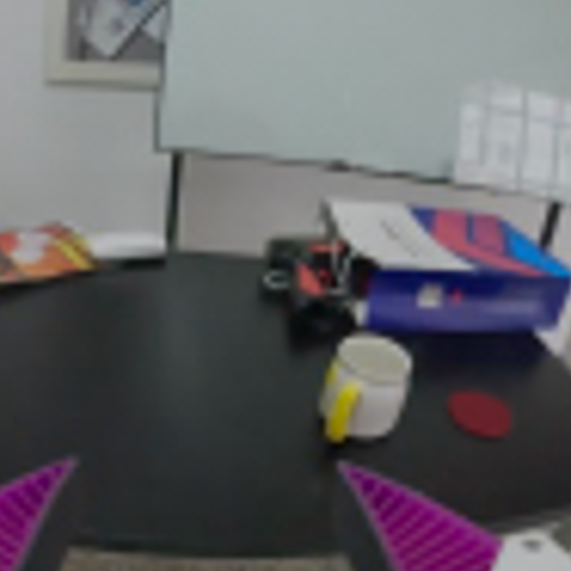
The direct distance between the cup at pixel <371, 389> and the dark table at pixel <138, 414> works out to 24.6 centimeters.
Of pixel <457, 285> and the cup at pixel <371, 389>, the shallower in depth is the cup at pixel <371, 389>.
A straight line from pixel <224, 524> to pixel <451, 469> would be 26.0 centimeters long.
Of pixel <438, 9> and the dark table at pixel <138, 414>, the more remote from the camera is pixel <438, 9>.
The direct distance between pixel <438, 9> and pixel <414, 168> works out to 39.8 centimeters.
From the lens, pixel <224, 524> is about 43.9 centimeters away.
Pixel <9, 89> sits 139.3 centimeters from the camera.
